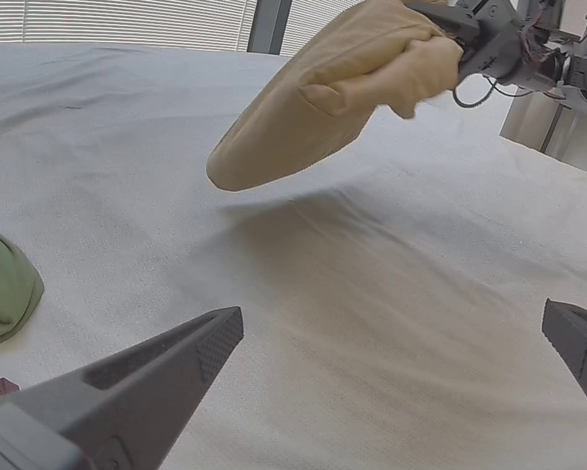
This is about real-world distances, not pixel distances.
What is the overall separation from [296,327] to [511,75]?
31.7 cm

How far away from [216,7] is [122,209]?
126.2 centimetres

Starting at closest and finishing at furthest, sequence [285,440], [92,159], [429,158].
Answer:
[285,440] < [92,159] < [429,158]

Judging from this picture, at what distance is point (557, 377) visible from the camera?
0.713 ft

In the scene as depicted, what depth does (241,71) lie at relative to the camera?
906 millimetres

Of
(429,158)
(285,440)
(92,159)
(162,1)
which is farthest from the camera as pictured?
(162,1)

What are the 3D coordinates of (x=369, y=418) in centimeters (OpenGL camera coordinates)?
(4.3, -12.3, -20.2)

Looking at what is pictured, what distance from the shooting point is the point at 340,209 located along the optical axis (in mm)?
393

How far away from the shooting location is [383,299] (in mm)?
289

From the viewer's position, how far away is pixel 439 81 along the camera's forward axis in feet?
0.66

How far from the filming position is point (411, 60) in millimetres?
195

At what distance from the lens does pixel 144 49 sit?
0.91 metres

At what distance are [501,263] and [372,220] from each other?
0.562 feet

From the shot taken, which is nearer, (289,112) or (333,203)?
(289,112)

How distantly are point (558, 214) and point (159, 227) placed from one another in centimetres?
65.1

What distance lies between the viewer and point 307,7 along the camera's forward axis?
1335 mm

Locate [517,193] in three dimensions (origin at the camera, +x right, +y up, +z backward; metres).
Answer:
(0.436, 0.064, -0.528)

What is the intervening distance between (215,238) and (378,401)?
19.7cm

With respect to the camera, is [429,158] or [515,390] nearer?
[515,390]

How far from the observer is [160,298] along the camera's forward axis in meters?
0.25

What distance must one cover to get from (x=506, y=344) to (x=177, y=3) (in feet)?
4.73

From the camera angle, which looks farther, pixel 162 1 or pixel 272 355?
pixel 162 1

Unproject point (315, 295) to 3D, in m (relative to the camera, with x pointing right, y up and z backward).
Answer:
(0.018, -0.052, -0.282)
